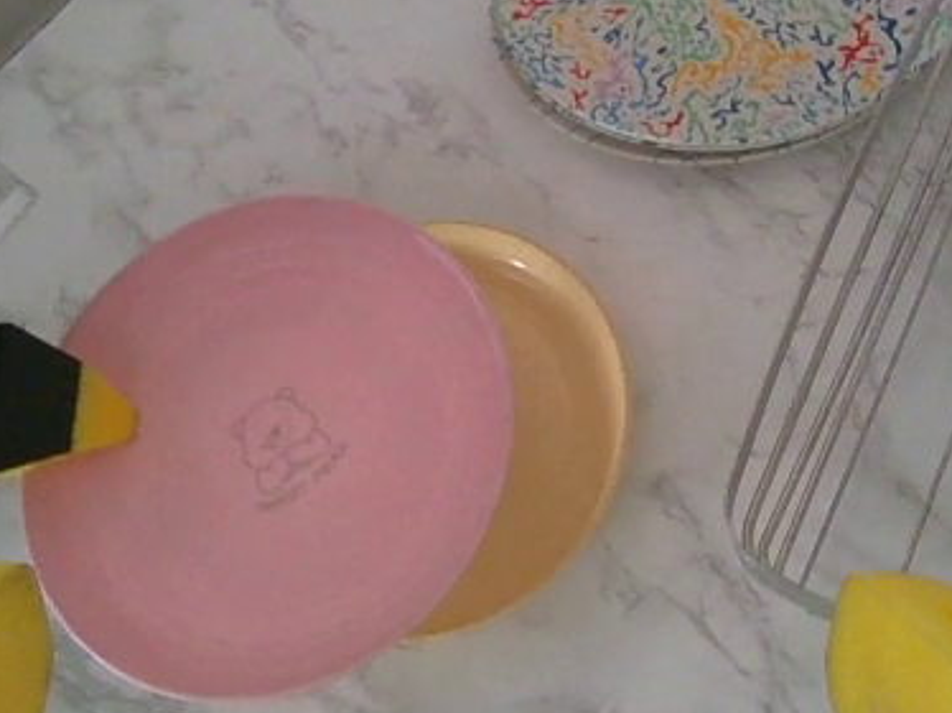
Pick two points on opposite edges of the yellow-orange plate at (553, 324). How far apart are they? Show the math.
Real span ≈ 16.3 cm
Edge pixels: (519, 600), (530, 243)
Span in pixels = √((530 − 519)² + (600 − 243)²) = 357 px
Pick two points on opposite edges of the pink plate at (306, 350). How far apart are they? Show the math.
Real span ≈ 19.6 cm
Edge pixels: (198, 697), (348, 202)
Span in pixels = √((348 − 198)² + (697 − 202)²) = 517 px
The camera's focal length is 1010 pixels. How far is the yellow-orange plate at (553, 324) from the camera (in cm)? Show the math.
Depth = focal length × real span / span in pixels = 1010 × 16.3 / 357 = 46.1 cm
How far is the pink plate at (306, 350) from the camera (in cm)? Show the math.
Depth = focal length × real span / span in pixels = 1010 × 19.6 / 517 = 38.3 cm
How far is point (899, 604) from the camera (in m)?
0.082
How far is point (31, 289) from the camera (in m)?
0.598
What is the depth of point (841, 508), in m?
0.406
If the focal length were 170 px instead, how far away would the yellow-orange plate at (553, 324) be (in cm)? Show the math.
Depth = focal length × real span / span in pixels = 170 × 16.3 / 357 = 7.8 cm
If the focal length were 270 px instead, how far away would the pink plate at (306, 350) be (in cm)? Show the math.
Depth = focal length × real span / span in pixels = 270 × 19.6 / 517 = 10.2 cm
